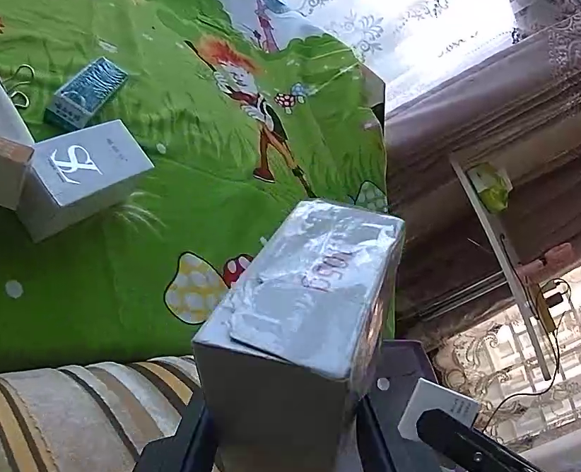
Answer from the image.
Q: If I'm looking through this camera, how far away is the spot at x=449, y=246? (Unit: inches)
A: 69.7 inches
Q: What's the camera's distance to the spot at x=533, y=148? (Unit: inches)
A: 52.1 inches
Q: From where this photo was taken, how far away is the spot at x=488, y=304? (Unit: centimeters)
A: 165.1 centimeters
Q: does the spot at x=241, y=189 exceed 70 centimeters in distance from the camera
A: no
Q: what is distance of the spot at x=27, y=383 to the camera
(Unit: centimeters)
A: 14.5 centimeters
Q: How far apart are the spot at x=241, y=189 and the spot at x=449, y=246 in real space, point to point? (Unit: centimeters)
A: 155.1 centimeters
